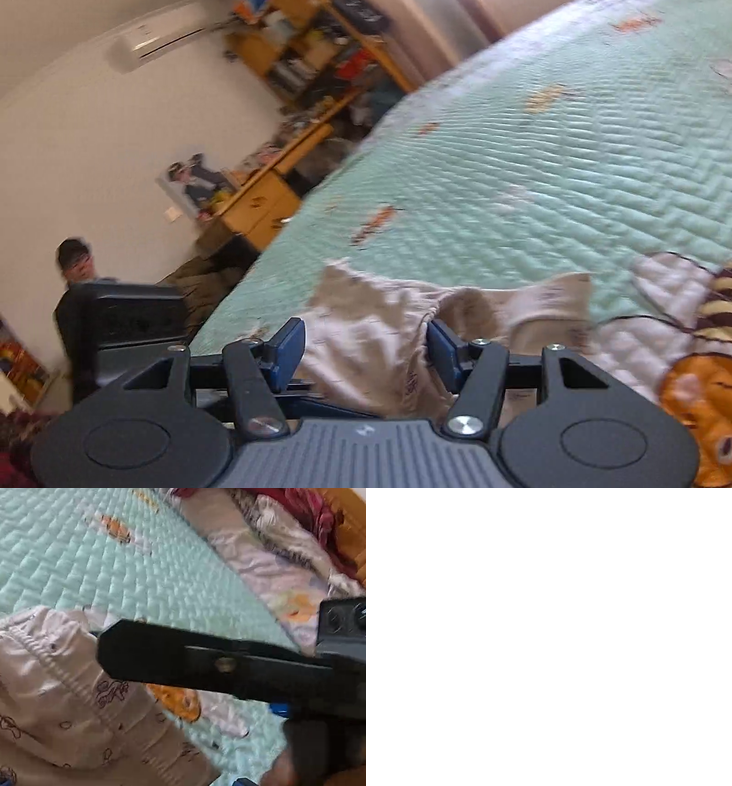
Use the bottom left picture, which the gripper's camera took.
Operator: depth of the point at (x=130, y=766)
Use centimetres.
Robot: 15.5 cm.
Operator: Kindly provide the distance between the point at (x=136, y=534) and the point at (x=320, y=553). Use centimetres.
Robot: 54.2 cm.
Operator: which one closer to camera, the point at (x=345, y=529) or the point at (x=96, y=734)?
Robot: The point at (x=96, y=734).
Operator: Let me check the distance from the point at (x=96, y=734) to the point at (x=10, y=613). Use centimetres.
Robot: 13.5 cm.
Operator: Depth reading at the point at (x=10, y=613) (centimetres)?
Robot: 22.8 cm.
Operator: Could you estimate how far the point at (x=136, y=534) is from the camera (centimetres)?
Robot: 54.9 cm.
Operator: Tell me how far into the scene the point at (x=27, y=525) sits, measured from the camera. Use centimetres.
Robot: 34.3 cm.
